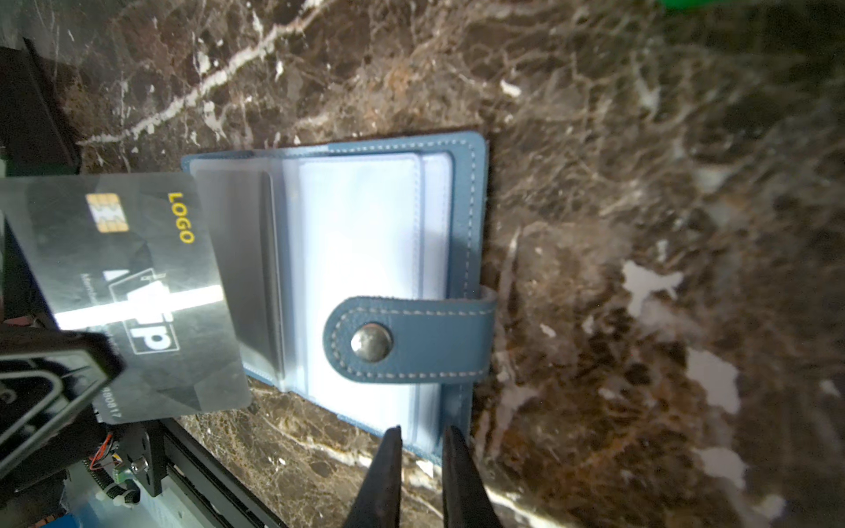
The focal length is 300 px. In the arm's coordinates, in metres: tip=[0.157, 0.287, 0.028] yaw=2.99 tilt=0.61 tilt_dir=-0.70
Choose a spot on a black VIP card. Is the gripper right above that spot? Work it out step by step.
Black VIP card: pixel (137, 293)
Where the gripper would land: (430, 426)
Error right in the image ≈ -0.088 m
Error up in the image ≈ 0.043 m
Image right, in the arm's axes = (cos(yaw), sin(yaw)) = (cos(2.99), sin(2.99)) = (-0.989, 0.151)
Image up, in the arm's axes = (-sin(yaw), cos(yaw)) = (-0.151, -0.989)
Move = error right × image right + error up × image up = -0.088 × (-0.989, 0.151) + 0.043 × (-0.151, -0.989) = (0.081, -0.056) m
Target = tip + move = (0.157, 0.287) + (0.081, -0.056) = (0.238, 0.231) m
Length of the move = √(0.081² + (-0.056)²) = 0.098 m
Lined up (within 0.02 m)? 0.098 ≥ 0.02, so no
